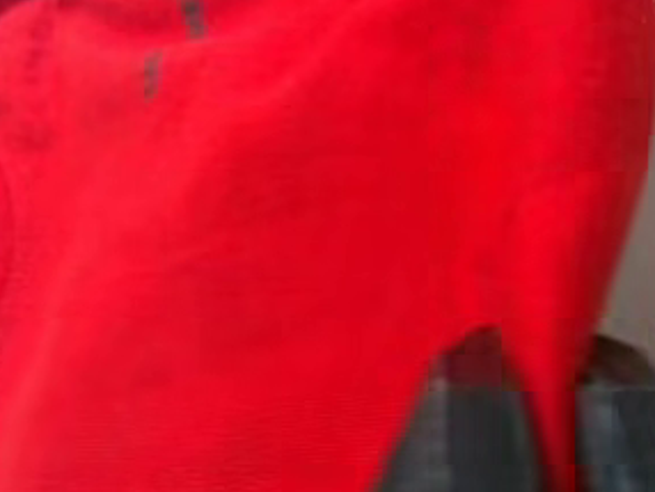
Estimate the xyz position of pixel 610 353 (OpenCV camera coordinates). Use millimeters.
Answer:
(27, 10, 83)

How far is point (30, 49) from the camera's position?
0.267 m

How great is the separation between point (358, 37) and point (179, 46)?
68 millimetres

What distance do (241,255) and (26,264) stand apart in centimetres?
9.8

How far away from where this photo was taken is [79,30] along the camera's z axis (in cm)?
24.9

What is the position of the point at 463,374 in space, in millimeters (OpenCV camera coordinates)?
(12, 11, 75)

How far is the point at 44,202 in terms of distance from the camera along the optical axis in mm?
234

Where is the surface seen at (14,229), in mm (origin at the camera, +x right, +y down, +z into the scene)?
(-79, -4, 240)

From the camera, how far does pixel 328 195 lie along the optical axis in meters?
0.145

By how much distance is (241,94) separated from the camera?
180 millimetres

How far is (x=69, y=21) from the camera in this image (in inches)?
10.07

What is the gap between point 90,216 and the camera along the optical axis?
0.675ft

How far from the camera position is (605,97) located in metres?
0.113

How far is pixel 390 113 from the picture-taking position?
0.492ft
